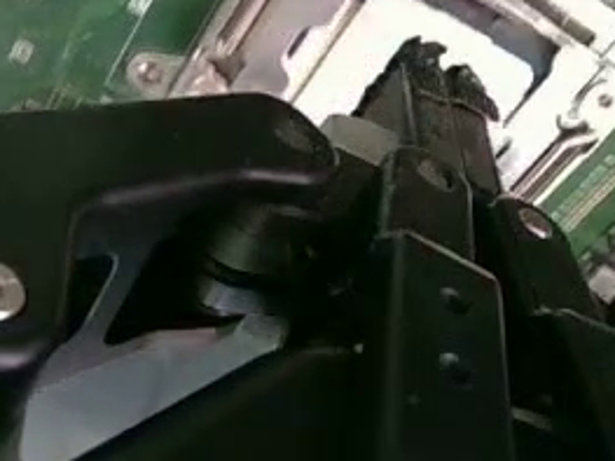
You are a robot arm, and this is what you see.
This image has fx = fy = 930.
Is the distance from the camera to the point at (436, 97) smaller than the distance from the camera to the point at (431, 291)?
no
How much distance separates the camera from the point at (31, 146) in cm?
8.8
Checking: how far is the point at (115, 459) from my camera right now in cm?
7.0
From where this photo was taken, how far away is the point at (394, 90) in cm?
14.7
What's the distance to the point at (340, 389) from the camera position in cm?
8.4
How much distance separates the camera from the point at (588, 455) in cm?
8.5
